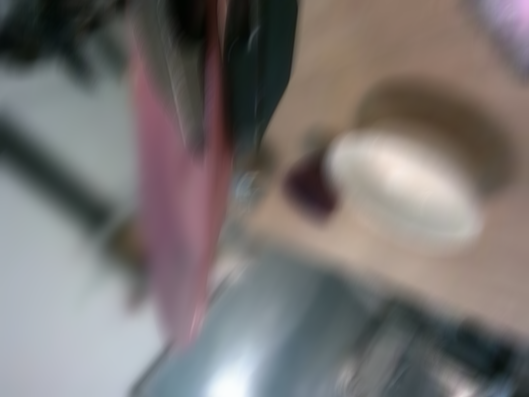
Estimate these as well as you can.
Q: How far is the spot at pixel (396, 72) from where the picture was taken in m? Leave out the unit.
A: 0.279
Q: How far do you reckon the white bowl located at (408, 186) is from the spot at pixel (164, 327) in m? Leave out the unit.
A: 0.311
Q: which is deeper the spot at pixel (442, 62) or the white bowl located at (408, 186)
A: white bowl located at (408, 186)
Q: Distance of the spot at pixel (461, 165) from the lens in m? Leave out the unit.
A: 0.284
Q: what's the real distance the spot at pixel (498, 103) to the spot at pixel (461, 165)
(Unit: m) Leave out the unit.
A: 0.060
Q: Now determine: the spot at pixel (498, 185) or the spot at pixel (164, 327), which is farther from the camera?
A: spot at pixel (498, 185)
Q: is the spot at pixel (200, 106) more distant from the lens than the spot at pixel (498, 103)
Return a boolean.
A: False
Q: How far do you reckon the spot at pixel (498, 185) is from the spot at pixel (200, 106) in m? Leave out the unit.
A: 0.311
